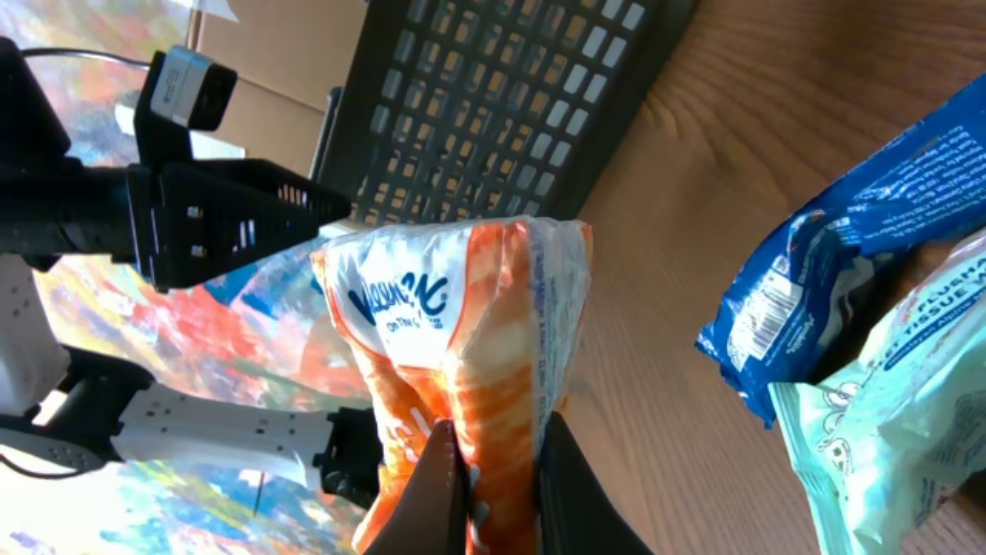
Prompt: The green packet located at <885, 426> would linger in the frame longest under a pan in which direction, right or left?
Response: right

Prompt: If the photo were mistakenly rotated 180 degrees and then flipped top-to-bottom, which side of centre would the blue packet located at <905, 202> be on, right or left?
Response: left

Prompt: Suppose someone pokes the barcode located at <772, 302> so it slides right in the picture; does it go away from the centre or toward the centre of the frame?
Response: away from the centre

